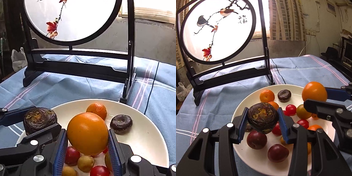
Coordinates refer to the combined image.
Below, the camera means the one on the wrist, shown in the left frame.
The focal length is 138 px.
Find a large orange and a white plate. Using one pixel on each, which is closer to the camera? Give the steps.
Large orange: at (88, 133), depth ≈ 10.5 cm
White plate: at (149, 138), depth ≈ 21.9 cm
Comparison: 10.5 < 21.9
Answer: large orange
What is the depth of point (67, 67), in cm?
41.5
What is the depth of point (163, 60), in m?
0.88
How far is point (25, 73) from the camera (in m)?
0.45
